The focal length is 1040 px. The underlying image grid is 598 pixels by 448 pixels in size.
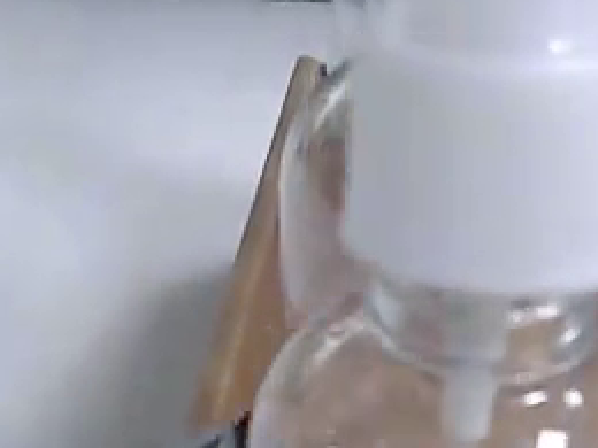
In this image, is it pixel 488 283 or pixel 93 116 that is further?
pixel 93 116

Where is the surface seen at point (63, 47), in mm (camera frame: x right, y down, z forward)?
(-74, -56, 338)

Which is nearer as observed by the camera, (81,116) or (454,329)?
(454,329)

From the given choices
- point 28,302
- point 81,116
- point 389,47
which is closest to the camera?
point 389,47

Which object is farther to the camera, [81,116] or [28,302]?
[81,116]

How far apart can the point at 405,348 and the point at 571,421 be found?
0.056 feet

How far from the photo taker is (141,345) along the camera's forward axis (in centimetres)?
23.2

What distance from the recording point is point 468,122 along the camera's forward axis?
0.267 feet

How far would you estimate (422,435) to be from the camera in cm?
9.1

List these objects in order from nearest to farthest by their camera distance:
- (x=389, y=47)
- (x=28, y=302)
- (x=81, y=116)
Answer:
(x=389, y=47) < (x=28, y=302) < (x=81, y=116)

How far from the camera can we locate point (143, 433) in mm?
212

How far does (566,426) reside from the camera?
0.304 ft

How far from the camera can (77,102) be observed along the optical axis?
31.2 cm

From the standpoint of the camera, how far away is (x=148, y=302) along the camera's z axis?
0.800 ft

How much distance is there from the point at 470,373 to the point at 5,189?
20.8cm

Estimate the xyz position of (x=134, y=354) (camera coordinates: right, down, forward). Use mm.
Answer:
(-36, 29, 230)

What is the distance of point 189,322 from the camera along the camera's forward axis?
23.9 centimetres

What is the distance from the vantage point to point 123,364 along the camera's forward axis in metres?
0.227

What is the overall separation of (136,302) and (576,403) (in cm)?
16.3

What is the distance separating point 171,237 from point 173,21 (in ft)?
0.377

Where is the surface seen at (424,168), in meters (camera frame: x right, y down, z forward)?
(0.010, -0.004, 0.083)

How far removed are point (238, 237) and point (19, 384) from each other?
7.0 centimetres
